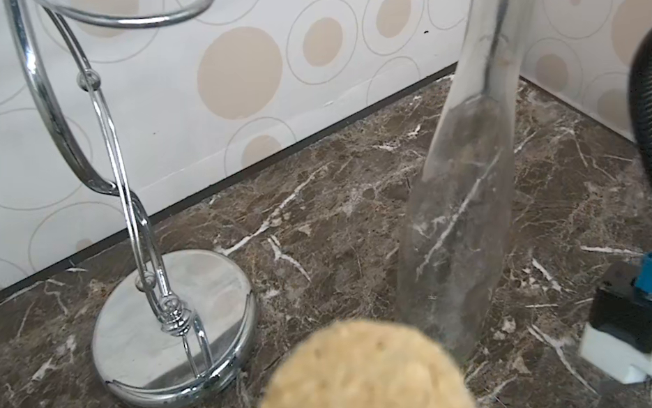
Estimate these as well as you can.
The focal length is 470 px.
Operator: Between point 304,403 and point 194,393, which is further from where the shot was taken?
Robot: point 194,393
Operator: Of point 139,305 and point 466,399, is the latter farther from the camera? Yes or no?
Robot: no
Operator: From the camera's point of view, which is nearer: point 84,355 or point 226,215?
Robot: point 84,355
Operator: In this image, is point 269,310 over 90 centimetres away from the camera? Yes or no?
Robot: no
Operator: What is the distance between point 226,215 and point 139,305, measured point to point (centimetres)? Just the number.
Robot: 13.2
